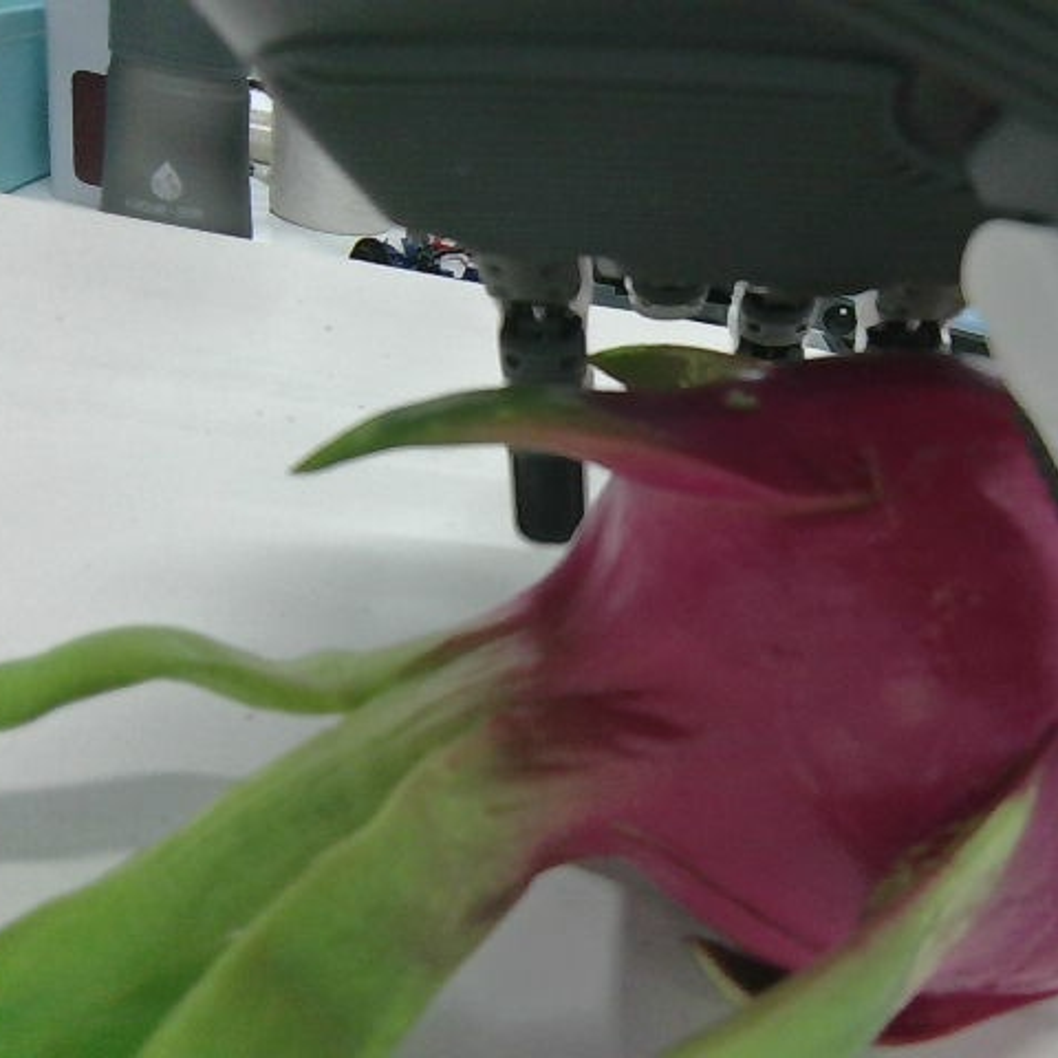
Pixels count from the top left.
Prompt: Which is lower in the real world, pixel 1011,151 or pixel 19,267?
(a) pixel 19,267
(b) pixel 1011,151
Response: a

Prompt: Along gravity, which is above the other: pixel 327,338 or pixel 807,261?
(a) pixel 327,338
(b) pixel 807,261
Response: b

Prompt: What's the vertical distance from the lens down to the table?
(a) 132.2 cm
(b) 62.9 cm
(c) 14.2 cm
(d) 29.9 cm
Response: c

